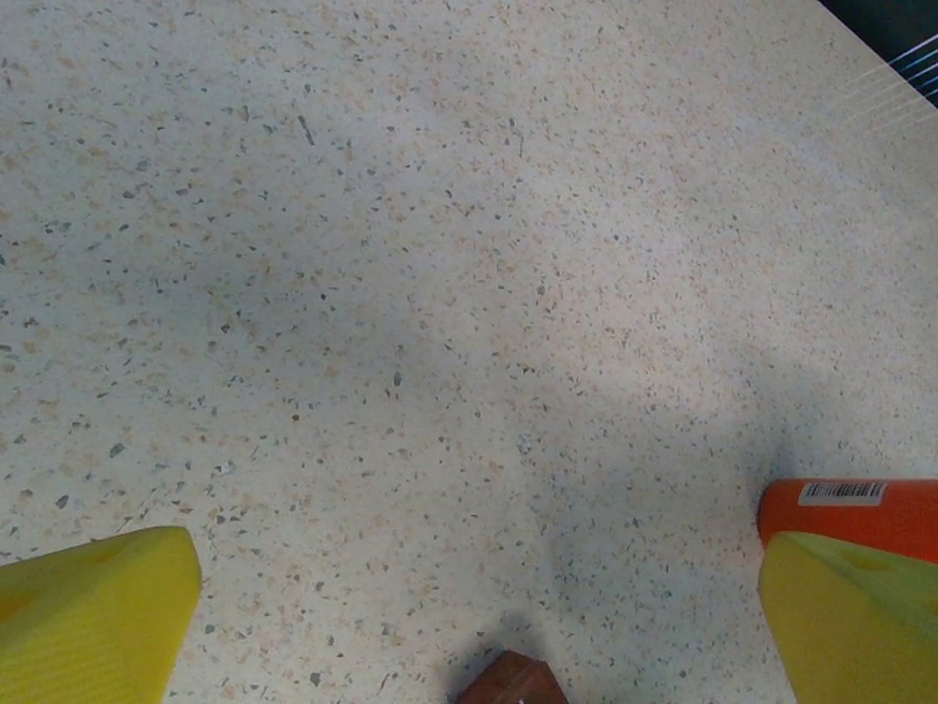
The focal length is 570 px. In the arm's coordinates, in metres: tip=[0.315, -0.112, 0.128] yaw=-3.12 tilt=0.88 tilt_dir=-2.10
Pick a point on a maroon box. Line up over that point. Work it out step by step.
Maroon box: pixel (513, 682)
Going straight down, the gripper lands at: (289, 524)
Offset right in the picture ≈ 0.079 m
Offset up in the picture ≈ -0.056 m
Picture right, in the arm's axes = (cos(yaw), sin(yaw)) = (cos(-3.12), sin(-3.12)) = (-1.000, -0.022)
Picture up, in the arm's axes = (-sin(yaw), cos(yaw)) = (0.022, -1.000)
Move = offset right · picture right + offset up · picture up = 0.079 · (-1.000, -0.022) + (-0.056) · (0.022, -1.000) = (-0.080, 0.054) m
New position = tip + move = (0.315, -0.112) + (-0.080, 0.054) = (0.235, -0.058) m
Length of the move = √((-0.080)² + 0.054²) = 0.097 m
Lined up before the move (within 0.02 m)? 0.097 ≥ 0.02, so no
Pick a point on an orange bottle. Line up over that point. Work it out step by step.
Orange bottle: pixel (850, 514)
Going straight down, the gripper lands at: (289, 524)
Offset right in the picture ≈ 0.253 m
Offset up in the picture ≈ 0.001 m
Picture right, in the arm's axes = (cos(yaw), sin(yaw)) = (cos(-3.12), sin(-3.12)) = (-1.000, -0.022)
Picture up, in the arm's axes = (-sin(yaw), cos(yaw)) = (0.022, -1.000)
Move = offset right · picture right + offset up · picture up = 0.253 · (-1.000, -0.022) + 0.001 · (0.022, -1.000) = (-0.253, -0.007) m
New position = tip + move = (0.315, -0.112) + (-0.253, -0.007) = (0.062, -0.119) m
Length of the move = √((-0.253)² + (-0.007)²) = 0.253 m
Lined up before the move (within 0.02 m)? 0.253 ≥ 0.02, so no
